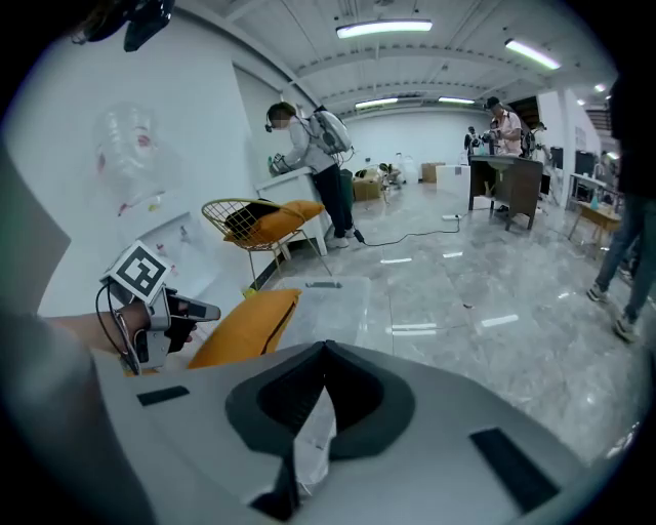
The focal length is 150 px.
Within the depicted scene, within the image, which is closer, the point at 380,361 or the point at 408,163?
the point at 380,361

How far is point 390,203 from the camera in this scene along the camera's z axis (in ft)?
8.54

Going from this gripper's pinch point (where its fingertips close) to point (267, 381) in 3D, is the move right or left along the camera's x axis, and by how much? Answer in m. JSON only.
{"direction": "left", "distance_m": 0.020}

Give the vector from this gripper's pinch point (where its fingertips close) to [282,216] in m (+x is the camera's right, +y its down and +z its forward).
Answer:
(-0.187, -0.262, 0.514)

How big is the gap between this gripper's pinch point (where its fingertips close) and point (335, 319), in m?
0.63

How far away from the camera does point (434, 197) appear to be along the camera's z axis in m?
2.47

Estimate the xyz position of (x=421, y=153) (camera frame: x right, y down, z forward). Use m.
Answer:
(2.973, -3.610, 3.833)

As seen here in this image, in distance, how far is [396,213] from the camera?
2057 millimetres

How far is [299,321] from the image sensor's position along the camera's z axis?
2.491 feet

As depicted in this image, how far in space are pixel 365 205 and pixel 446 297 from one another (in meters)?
2.51

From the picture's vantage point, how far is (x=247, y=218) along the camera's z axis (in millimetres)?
565

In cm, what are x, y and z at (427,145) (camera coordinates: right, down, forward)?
(313.5, -383.1, 362.7)

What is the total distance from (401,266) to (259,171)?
1499 millimetres

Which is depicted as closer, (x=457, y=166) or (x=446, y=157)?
(x=457, y=166)

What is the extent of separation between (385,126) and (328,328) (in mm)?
5850

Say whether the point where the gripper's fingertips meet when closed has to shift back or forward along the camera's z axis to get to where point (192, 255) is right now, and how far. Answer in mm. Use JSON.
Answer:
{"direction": "forward", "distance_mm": 392}

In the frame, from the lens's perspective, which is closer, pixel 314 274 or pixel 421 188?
pixel 314 274

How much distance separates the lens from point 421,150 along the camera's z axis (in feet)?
12.41

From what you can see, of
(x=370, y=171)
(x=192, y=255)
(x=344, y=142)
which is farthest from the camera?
(x=370, y=171)

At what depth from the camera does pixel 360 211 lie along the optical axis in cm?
251.9

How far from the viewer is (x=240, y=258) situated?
1.07 meters

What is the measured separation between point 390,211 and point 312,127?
1.65 m

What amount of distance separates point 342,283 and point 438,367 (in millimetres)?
519

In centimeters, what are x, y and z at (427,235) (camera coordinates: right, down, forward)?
(96.9, -30.4, 134.1)

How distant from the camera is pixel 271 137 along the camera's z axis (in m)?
1.54

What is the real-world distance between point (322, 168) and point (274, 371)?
1.38 meters

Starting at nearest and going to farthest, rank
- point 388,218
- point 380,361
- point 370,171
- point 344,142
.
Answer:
1. point 380,361
2. point 344,142
3. point 388,218
4. point 370,171
